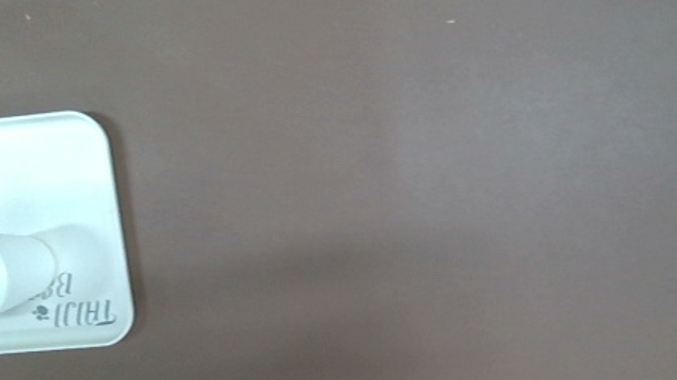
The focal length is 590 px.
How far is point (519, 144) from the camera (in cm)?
51.7
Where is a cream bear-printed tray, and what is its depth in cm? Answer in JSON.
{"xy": [21, 175], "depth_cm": 54.2}
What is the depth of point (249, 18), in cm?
51.4
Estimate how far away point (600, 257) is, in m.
0.528
